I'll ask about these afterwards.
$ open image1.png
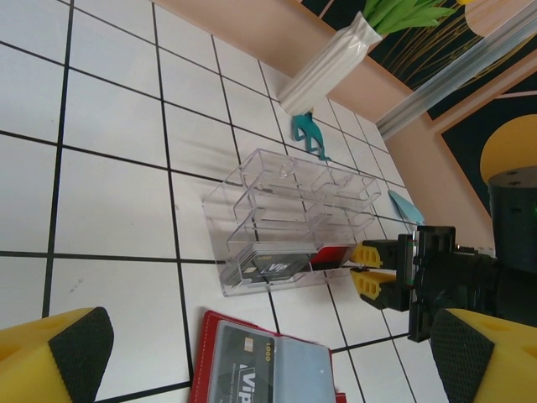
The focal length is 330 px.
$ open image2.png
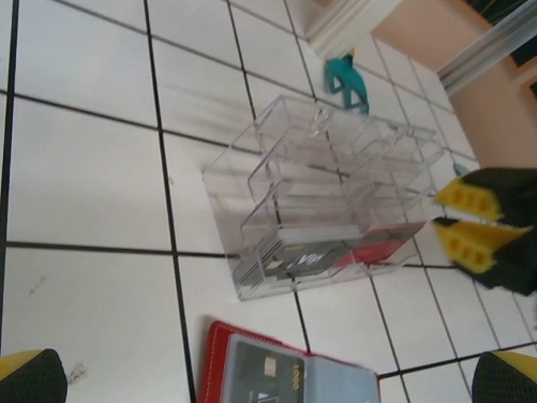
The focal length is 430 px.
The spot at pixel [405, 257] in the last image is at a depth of 45 cm.
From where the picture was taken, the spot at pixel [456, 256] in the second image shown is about 30 cm away.
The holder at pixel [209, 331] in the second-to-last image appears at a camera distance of 27 cm.
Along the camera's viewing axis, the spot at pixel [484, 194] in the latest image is 27 cm out.
